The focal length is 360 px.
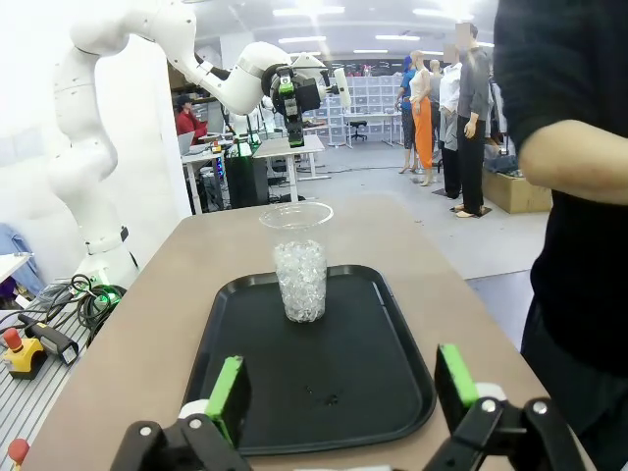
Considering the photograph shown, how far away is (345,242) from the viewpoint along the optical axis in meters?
0.688

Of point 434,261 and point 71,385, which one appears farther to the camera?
point 434,261

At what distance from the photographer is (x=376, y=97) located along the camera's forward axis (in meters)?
5.562

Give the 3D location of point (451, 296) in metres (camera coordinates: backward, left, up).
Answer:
(-0.473, -0.203, -0.070)

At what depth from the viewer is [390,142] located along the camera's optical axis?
5.923m

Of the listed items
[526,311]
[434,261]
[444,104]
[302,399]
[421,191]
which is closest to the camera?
[302,399]

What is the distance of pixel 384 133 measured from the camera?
5847 mm

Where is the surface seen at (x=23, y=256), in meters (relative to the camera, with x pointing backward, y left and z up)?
(-0.922, 0.944, -0.032)

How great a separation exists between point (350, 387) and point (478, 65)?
294.3 cm

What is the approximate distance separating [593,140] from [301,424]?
384 millimetres

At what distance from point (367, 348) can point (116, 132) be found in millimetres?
1815

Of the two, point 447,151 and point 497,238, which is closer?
point 497,238

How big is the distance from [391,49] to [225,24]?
9.150ft

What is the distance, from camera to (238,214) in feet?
3.064

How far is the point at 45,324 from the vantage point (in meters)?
0.686

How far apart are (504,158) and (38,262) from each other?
13.359 ft

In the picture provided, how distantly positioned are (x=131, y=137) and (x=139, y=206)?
15.26 inches

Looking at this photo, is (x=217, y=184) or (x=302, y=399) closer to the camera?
(x=302, y=399)

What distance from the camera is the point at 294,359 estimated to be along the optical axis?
0.399 m

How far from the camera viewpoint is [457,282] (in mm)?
505

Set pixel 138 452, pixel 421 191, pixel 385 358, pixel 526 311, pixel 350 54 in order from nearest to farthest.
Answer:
pixel 138 452 < pixel 385 358 < pixel 526 311 < pixel 421 191 < pixel 350 54

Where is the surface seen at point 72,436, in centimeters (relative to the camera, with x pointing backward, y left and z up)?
(-29.4, 26.0, -20.9)

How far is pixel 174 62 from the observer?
0.697 m
